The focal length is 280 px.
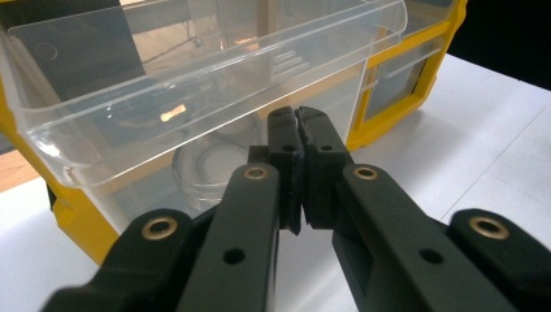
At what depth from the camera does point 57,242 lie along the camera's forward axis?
0.808ft

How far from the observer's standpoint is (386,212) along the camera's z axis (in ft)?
0.215

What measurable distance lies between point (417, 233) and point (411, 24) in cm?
28.4

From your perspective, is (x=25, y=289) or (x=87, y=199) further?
(x=25, y=289)

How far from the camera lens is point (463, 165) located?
31.9 centimetres

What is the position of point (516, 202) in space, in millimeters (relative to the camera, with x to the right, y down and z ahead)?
(245, 47, 285)

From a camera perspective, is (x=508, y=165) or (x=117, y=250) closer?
(x=117, y=250)

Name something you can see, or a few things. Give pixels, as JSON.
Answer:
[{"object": "clear drawer", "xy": [196, 85]}]

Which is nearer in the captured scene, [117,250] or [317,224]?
[117,250]

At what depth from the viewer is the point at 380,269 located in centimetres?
6.0

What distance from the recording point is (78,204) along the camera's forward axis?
13.8cm

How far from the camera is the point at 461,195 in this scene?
0.947ft

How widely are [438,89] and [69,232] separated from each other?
48.3 cm

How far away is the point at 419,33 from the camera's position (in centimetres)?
27.9

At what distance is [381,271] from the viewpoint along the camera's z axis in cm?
6.0

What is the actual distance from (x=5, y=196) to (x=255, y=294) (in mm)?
353

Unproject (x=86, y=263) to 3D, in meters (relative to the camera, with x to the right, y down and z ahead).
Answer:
(-0.158, 0.090, 0.234)

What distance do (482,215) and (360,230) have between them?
0.093 feet
